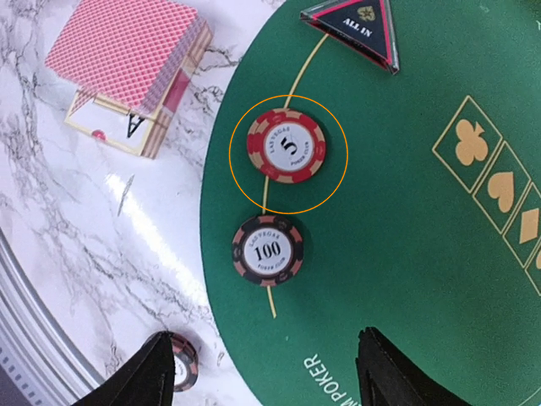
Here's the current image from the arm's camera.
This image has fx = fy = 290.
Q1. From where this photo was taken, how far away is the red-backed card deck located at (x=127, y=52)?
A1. 13.2 cm

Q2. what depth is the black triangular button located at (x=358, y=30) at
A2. 15.7 cm

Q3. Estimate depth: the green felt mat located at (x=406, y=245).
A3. 16.6 cm

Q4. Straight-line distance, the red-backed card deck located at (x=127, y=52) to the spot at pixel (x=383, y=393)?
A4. 19.1 cm

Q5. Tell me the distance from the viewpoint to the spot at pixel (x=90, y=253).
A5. 17.4 cm

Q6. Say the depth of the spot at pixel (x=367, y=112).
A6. 16.4 cm

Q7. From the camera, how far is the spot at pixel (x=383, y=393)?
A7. 7.5 cm

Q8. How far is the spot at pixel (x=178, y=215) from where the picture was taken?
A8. 17.1 cm

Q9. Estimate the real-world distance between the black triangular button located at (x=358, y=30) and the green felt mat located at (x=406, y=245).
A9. 14.0 cm

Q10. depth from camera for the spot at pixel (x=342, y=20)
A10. 15.7 cm

